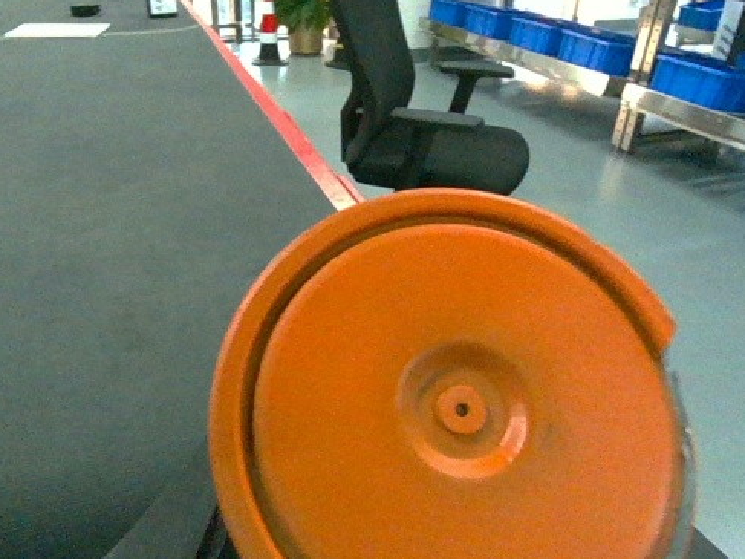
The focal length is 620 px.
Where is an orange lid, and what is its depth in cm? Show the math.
Position in the image: (445, 434)
Edge pixels: (211, 404), (673, 404)
Apparent size = 673 - 211 = 462 px
Actual size ~ 5.0 cm
Depth = focal length * actual size / apparent size = 620 * 5.0 / 462 = 6.7 cm
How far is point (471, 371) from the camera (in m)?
0.066
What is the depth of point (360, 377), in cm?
6.6
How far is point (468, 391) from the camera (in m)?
0.066
